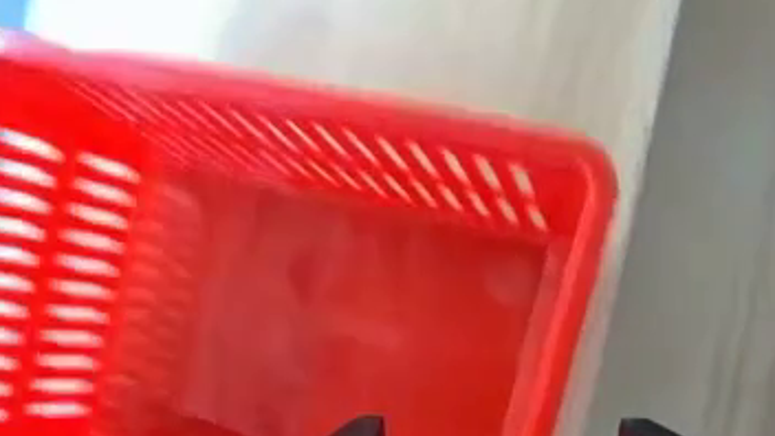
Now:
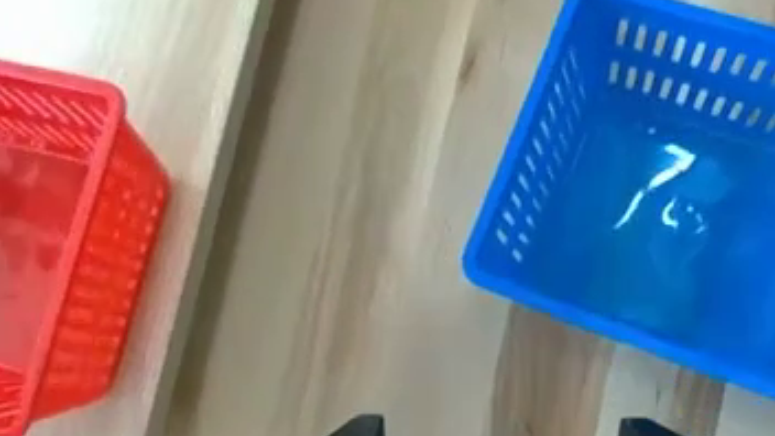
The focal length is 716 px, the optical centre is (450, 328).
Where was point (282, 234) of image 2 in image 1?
[672, 301]
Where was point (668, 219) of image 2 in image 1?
out of view
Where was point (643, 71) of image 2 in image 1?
out of view
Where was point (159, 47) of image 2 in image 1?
[523, 36]
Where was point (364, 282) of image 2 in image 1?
out of view
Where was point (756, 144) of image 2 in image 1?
out of view
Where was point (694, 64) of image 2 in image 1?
out of view
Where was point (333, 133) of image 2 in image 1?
[748, 148]
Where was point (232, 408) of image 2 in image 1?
out of view
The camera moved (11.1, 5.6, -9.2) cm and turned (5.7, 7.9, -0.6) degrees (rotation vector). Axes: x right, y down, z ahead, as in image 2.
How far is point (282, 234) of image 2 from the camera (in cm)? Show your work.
In image 1: (672, 301)
Lens distortion: small
With the camera's turn undone = (672, 301) rotated by (-5.7, -7.9, 0.6) degrees = (568, 374)
Parallax in x = 568 - 282 = 286 px
Pixels from centre = 568 - 450 = 118 px
Depth = (focal length × move right - pixels from centre × move ahead) / parallax = (716 × 11.1 - 118 × (-9.2)) / 286 = (7947.6 - (-1085.6)) / 286 = 9033.2 / 286 = 31.6 cm
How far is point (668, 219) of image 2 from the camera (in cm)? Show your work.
In image 1: out of view, so can't triangulate
Depth by eye ≈ 28.9 cm
